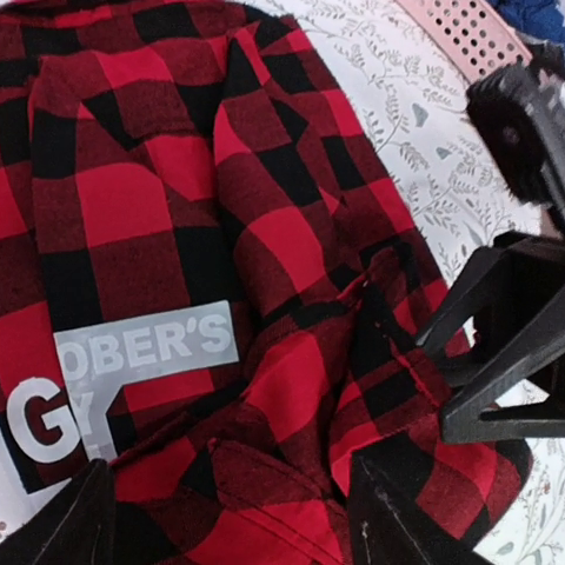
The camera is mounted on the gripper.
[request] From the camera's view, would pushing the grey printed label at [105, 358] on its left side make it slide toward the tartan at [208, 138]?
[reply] Yes
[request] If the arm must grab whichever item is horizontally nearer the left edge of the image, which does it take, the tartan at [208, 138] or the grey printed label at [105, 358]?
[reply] The grey printed label
